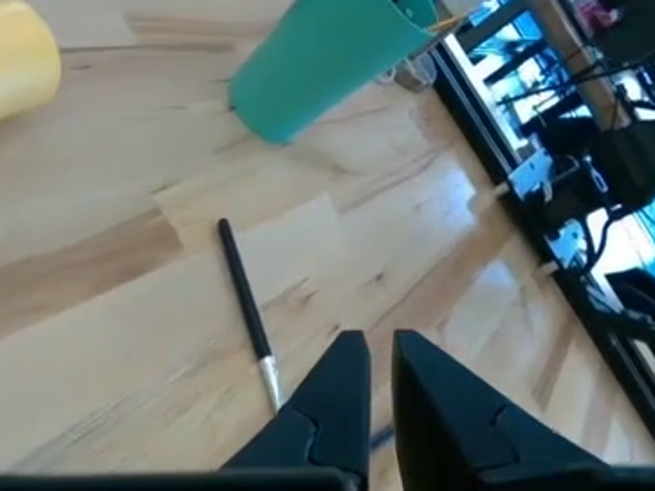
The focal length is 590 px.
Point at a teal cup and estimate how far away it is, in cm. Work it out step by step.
Pixel: (343, 35)
Opposite edges: (294, 2), (356, 88)
Apparent size = sqrt((356 - 294)^2 + (88 - 2)^2) = 106 px
True size: about 6.4 cm
Depth = focal length * true size / apparent size = 590 * 6.4 / 106 = 35.6 cm
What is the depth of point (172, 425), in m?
0.263
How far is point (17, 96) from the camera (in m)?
0.248
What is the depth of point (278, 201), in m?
0.391
